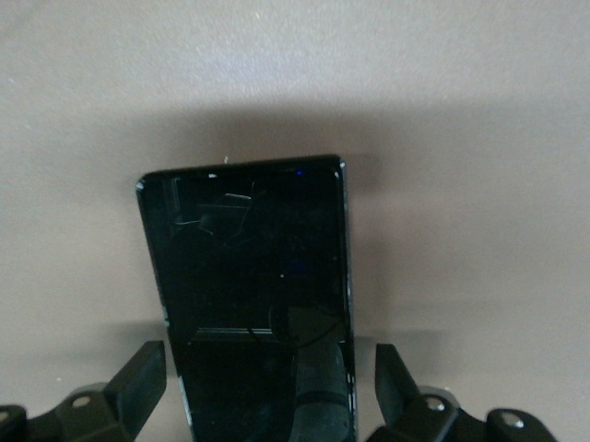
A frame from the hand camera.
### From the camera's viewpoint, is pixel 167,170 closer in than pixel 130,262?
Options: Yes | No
Yes

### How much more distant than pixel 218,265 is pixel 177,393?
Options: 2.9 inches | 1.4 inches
1.4 inches

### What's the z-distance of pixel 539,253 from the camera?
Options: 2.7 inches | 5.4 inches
5.4 inches

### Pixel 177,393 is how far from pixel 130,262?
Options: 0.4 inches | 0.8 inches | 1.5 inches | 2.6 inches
2.6 inches

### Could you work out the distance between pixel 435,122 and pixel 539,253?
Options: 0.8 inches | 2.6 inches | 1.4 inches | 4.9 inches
2.6 inches

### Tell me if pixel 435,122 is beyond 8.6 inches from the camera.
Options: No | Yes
No

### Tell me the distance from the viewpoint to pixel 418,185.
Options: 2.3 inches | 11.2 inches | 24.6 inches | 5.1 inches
5.1 inches

